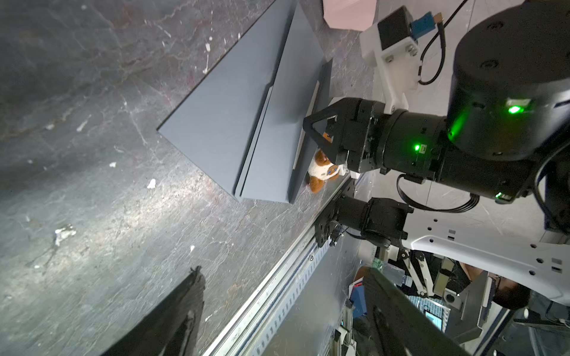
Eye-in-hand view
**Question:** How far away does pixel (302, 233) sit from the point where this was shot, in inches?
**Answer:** That's 14.6 inches.

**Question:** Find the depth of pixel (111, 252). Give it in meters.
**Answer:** It's roughly 0.139 meters from the lens.

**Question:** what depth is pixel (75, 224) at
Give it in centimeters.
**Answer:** Depth: 12.2 centimeters.

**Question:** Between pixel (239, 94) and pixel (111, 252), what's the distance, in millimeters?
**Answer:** My estimate is 158 millimeters.

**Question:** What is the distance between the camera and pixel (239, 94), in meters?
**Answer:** Estimated at 0.199 meters.

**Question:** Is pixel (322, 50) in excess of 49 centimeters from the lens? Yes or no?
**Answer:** No.

